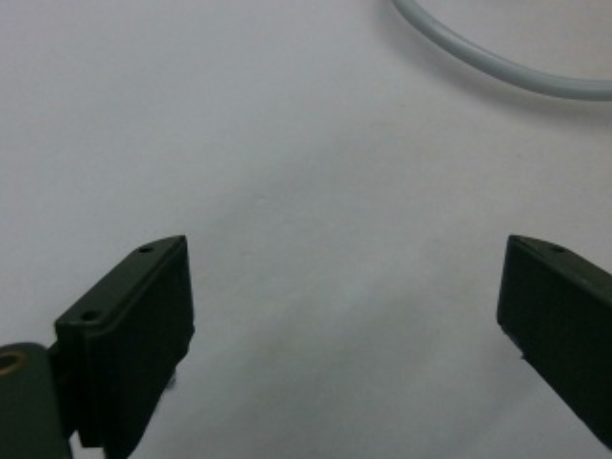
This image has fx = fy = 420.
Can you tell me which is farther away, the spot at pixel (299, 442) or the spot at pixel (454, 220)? The spot at pixel (454, 220).
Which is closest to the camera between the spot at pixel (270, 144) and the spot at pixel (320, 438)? The spot at pixel (320, 438).
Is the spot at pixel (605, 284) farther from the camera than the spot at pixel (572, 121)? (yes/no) No.
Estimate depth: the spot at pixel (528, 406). 11.4 cm.
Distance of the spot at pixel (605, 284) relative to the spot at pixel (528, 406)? 5.9 cm.
